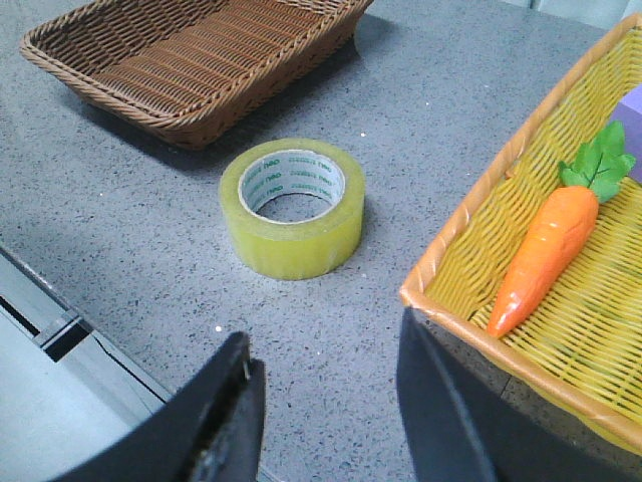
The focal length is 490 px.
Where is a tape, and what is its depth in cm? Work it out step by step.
Position in the image: (306, 248)
Edges: (223, 208), (362, 208)
Size in pixels = 362 − 223 = 139 px
Real size ≈ 10.2 cm
Depth = focal length × real size ÷ size in pixels = 490 × 10.2 ÷ 139 = 36.0 cm
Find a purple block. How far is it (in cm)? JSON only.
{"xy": [627, 112], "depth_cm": 38.5}
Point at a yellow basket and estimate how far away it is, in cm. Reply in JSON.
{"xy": [576, 350], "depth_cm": 32.2}
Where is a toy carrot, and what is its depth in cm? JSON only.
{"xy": [563, 225], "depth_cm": 34.7}
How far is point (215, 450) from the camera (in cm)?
7.7
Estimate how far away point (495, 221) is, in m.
0.347
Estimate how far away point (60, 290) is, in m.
0.373
